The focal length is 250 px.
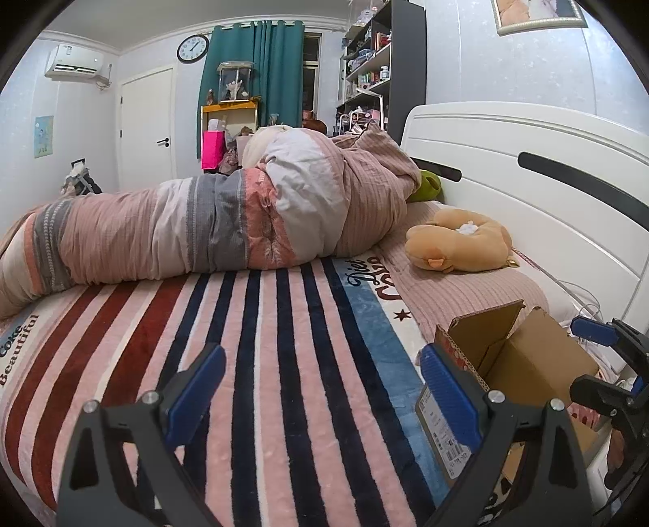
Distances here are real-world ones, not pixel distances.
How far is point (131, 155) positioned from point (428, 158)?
3.34 meters

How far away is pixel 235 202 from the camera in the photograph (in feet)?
1.82

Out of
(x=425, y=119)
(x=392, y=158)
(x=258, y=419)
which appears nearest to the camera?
(x=258, y=419)

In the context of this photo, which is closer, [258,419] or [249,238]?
[258,419]

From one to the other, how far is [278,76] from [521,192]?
2721 millimetres

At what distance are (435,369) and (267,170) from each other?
0.60 metres

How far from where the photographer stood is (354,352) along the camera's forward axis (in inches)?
16.57

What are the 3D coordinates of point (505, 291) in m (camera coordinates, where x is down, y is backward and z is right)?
(0.035, -0.404, 0.367)

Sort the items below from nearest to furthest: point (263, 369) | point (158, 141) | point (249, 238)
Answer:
point (263, 369)
point (249, 238)
point (158, 141)

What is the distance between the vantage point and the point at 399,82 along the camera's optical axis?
112.5 cm

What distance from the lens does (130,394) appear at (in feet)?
0.90

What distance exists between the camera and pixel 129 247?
46.7 cm

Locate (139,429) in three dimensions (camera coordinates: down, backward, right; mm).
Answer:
(46, -47, -54)

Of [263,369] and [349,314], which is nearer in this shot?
[263,369]

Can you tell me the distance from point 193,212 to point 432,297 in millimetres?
570

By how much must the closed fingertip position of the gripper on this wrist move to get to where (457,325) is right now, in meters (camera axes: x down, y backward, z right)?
(0.020, -0.106, 0.144)

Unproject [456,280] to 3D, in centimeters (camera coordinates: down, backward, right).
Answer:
(1.4, -47.7, 28.3)

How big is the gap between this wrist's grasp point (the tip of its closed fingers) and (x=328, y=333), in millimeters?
341

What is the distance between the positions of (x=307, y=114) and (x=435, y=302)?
286.8 cm

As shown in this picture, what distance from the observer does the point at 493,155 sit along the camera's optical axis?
0.67 m

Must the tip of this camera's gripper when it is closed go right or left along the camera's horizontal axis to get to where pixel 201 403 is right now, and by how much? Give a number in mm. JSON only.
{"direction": "left", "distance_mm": 48}

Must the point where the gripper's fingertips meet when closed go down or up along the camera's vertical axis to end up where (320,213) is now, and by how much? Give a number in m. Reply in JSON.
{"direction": "up", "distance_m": 0.175}

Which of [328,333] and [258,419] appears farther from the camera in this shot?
[328,333]

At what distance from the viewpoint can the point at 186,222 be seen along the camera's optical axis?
1.689 ft

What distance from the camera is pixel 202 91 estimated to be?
6.483ft

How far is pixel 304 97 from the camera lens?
7.939ft

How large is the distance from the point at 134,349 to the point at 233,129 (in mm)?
2723
